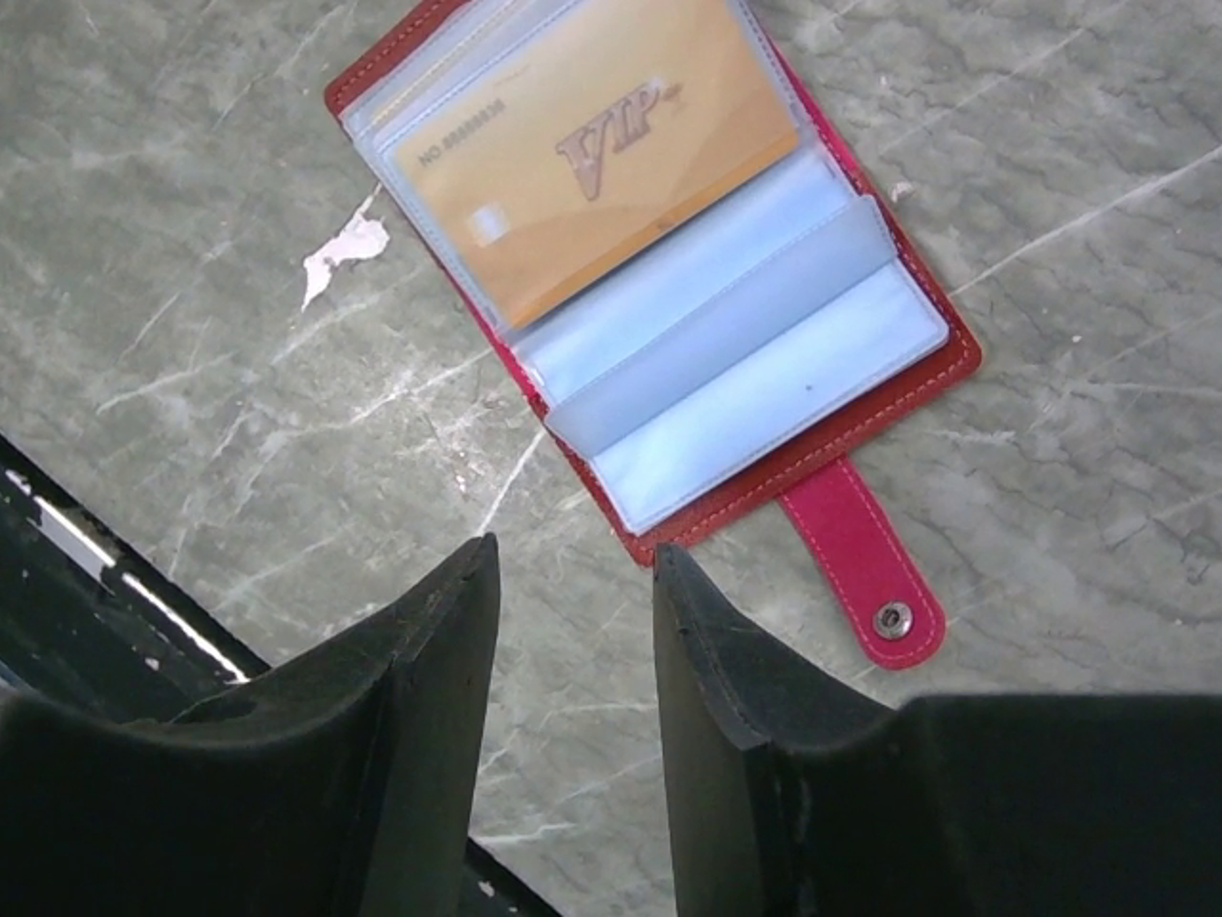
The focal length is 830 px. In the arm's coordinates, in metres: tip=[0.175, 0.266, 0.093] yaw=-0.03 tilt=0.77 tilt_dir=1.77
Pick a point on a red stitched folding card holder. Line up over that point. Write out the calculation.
Red stitched folding card holder: pixel (608, 153)
Spot straight below the gripper: (645, 491)
Offset right in the image ≈ -0.008 m
Offset up in the image ≈ 0.085 m
Image right, in the arm's axes = (cos(yaw), sin(yaw)) = (cos(-0.03), sin(-0.03)) = (1.000, -0.030)
Image up, in the arm's axes = (-sin(yaw), cos(yaw)) = (0.030, 1.000)
Move = offset right · image right + offset up · image up = -0.008 · (1.000, -0.030) + 0.085 · (0.030, 1.000) = (-0.005, 0.085) m
Goal = tip + move = (0.175, 0.266) + (-0.005, 0.085) = (0.170, 0.351) m
Length of the move = √((-0.005)² + 0.085²) = 0.085 m
Lined up to begin with (within 0.02 m)? 0.085 ≥ 0.02, so no
